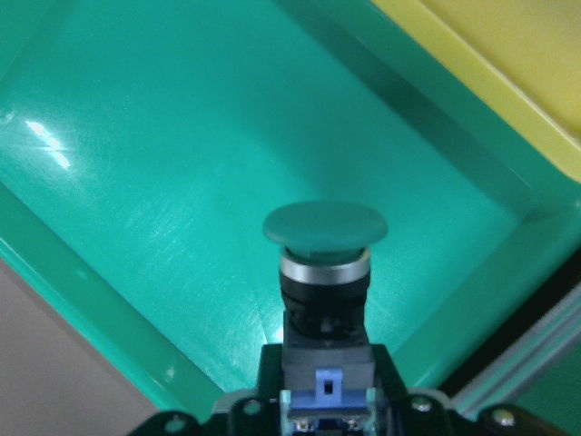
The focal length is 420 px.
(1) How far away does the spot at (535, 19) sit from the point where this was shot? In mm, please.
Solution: 220 millimetres.
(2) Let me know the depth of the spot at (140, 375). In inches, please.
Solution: 9.7 inches.
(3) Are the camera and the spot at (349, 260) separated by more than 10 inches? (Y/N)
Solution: N.
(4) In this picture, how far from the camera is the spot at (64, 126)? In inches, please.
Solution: 10.3 inches.
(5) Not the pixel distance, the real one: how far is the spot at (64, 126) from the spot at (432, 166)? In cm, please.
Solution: 22.3 centimetres.
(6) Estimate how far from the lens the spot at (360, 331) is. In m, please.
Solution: 0.145 metres.
